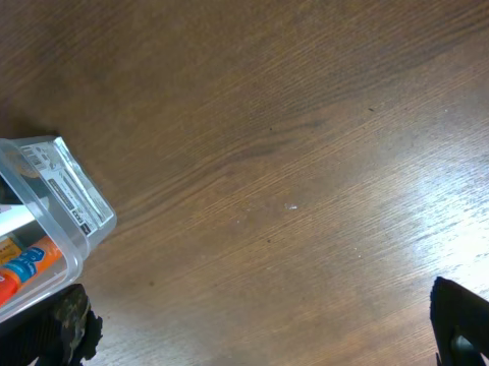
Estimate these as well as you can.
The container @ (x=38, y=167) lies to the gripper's left.
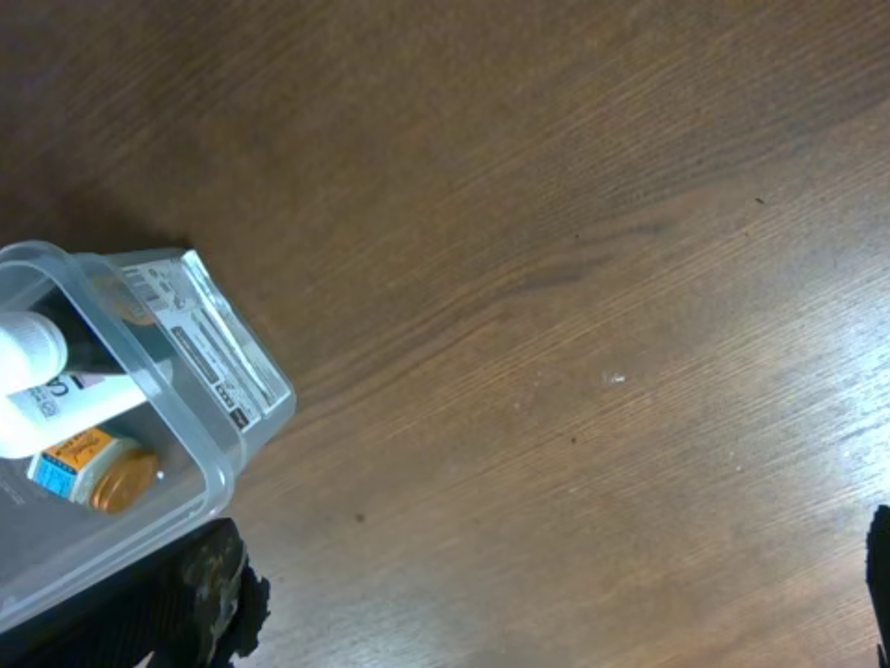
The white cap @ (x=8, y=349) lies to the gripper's left.
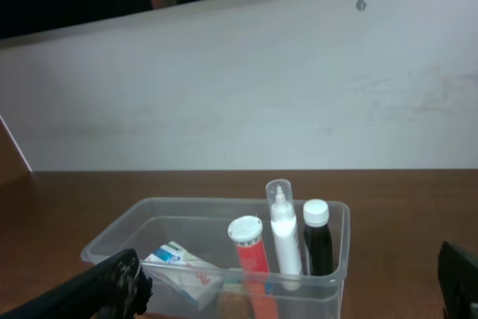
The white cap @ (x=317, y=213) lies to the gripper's right.
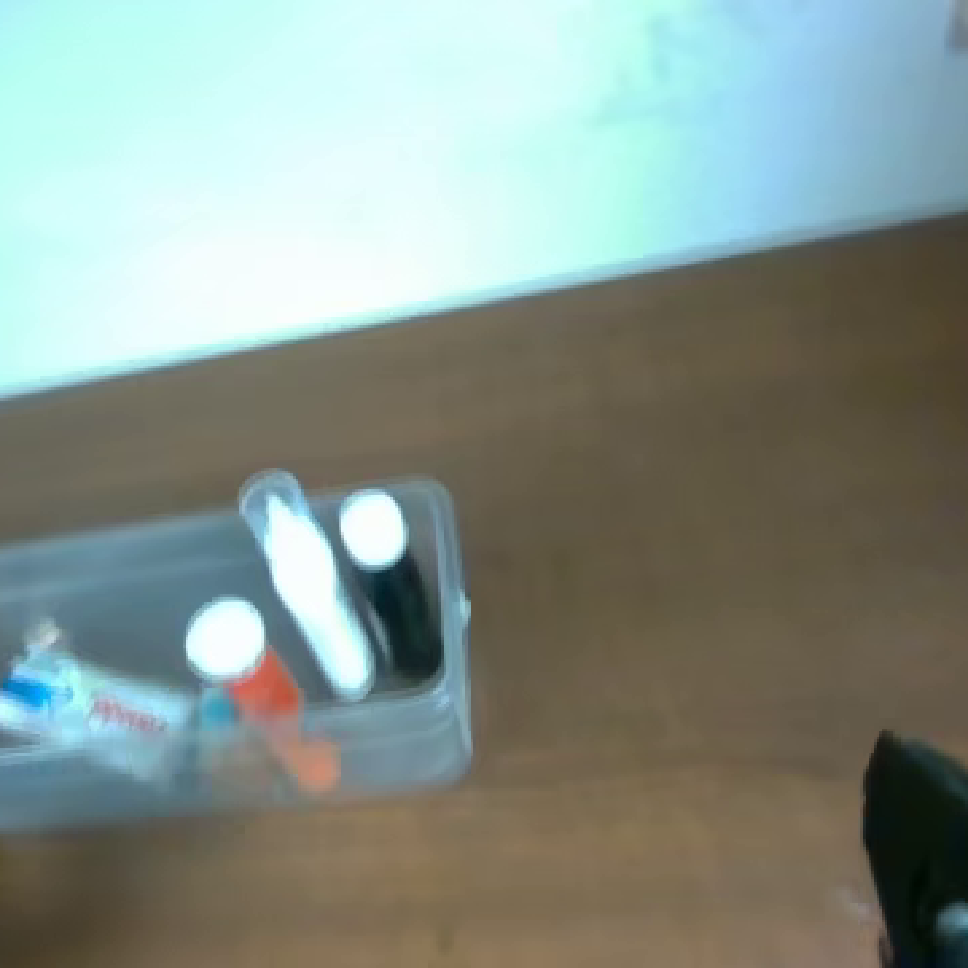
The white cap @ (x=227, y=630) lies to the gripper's left.
